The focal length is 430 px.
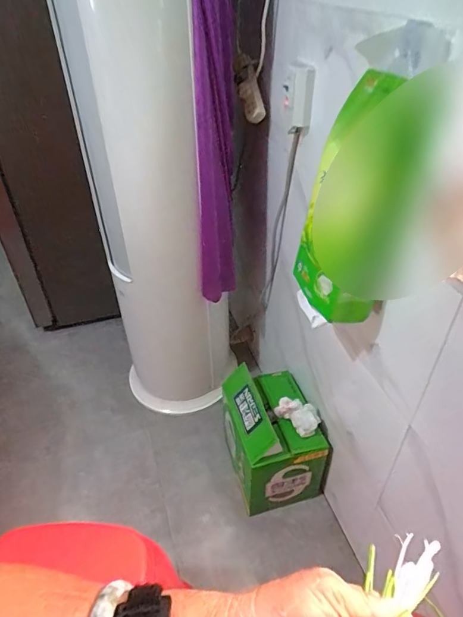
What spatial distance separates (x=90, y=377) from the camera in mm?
1580

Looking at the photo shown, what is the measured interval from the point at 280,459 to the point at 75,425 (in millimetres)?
737

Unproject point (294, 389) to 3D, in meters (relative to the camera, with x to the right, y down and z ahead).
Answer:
(0.178, 0.230, 1.217)

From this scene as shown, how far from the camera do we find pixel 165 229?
1228 millimetres

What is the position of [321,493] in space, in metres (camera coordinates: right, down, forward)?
(0.259, 0.532, 1.231)

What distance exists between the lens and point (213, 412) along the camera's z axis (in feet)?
4.803

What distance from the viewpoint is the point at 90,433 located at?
1.418 metres

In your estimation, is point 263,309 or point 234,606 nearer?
point 234,606

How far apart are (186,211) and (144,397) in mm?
689

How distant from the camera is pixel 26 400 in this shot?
5.068 feet

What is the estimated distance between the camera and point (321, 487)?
3.878 ft

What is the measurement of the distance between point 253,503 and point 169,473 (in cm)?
32.5

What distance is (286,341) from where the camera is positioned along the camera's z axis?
150.8 centimetres

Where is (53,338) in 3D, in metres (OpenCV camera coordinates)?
(-0.730, 0.123, 1.764)

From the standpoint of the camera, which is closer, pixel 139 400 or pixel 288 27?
pixel 288 27

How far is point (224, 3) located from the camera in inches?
36.49

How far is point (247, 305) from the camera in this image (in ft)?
4.898

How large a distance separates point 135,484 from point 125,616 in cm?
112.3

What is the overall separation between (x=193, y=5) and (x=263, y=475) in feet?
3.529

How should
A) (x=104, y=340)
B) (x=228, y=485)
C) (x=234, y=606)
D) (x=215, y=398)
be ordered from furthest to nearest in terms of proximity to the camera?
(x=104, y=340) → (x=215, y=398) → (x=228, y=485) → (x=234, y=606)

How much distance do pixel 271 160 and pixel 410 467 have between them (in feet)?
2.509

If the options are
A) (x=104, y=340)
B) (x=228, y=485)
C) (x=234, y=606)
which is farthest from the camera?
(x=104, y=340)

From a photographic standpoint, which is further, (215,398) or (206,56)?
(215,398)
